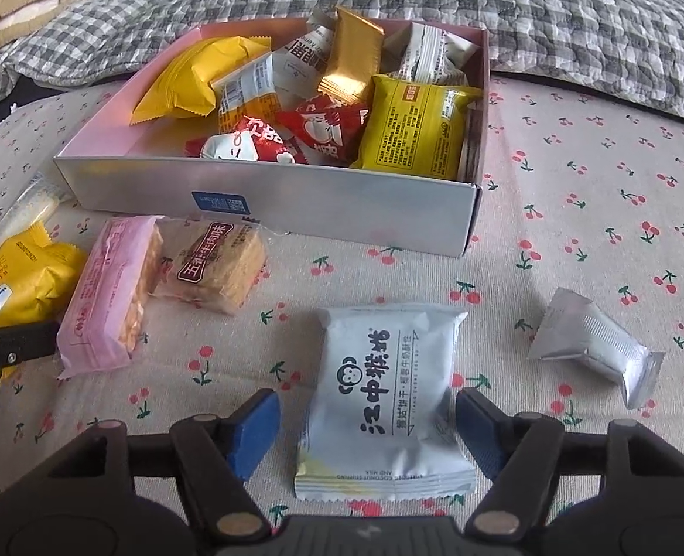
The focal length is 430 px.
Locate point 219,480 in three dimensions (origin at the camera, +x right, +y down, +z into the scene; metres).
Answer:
(-0.022, 0.035, 0.068)

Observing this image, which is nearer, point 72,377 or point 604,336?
point 604,336

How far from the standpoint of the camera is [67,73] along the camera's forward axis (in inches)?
16.23

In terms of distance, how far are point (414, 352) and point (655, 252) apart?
15.7cm

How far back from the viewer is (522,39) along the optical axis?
0.289m

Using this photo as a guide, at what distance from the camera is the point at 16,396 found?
18.3 cm

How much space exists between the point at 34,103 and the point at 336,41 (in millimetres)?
429

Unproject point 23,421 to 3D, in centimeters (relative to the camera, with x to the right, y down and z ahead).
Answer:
(-16.7, 7.2, 17.3)

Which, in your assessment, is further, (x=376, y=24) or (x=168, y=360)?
(x=376, y=24)

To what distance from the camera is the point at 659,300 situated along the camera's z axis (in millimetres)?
176

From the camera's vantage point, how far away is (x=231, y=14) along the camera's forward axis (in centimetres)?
35.9

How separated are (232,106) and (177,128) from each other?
0.201 ft

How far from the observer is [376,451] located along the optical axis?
0.454ft

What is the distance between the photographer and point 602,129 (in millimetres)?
267

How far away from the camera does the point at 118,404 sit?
169 millimetres

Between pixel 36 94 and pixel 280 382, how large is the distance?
1.791 feet

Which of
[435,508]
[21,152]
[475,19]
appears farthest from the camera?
[21,152]
